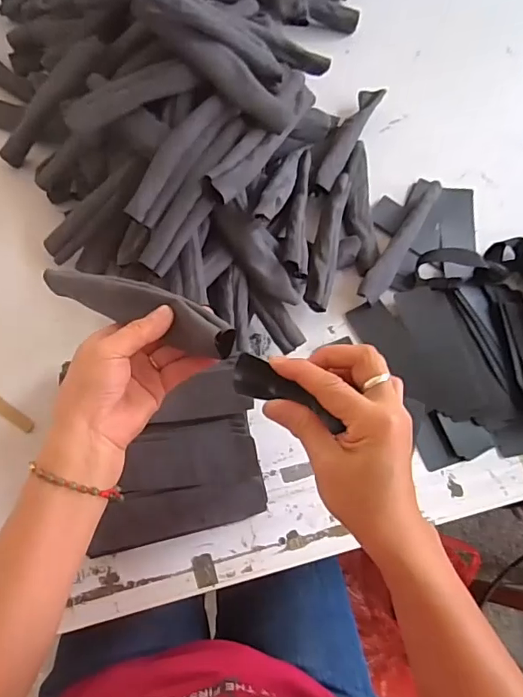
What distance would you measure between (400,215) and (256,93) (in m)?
0.248

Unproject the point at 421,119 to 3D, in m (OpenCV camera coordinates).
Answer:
(0.210, -0.300, 0.778)

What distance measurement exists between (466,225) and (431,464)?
1.065 feet

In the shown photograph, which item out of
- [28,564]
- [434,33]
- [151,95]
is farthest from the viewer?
[434,33]

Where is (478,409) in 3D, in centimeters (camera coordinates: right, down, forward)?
(24.1, 7.6, 59.9)

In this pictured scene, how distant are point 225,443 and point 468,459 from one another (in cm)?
28.5

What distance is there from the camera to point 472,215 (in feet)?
2.379

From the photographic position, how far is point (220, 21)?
1.791ft

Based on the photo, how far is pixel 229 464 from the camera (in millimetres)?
474

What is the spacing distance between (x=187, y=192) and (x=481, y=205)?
407 mm

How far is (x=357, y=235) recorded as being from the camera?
2.167ft

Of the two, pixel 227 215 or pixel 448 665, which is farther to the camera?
pixel 227 215

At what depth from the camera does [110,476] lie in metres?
0.350

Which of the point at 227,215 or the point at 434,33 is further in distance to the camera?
the point at 434,33

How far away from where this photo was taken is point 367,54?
822 millimetres

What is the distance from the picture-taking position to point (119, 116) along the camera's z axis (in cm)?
54.9

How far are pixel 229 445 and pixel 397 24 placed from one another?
2.291 feet

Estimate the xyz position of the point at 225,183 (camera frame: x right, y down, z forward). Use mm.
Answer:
(-41, -159, 538)

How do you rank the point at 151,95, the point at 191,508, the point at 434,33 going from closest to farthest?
1. the point at 191,508
2. the point at 151,95
3. the point at 434,33

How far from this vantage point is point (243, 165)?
55.3 cm

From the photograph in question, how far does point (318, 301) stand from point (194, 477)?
25.2 cm

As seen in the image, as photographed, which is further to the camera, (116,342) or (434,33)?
(434,33)

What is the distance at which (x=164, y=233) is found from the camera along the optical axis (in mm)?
528
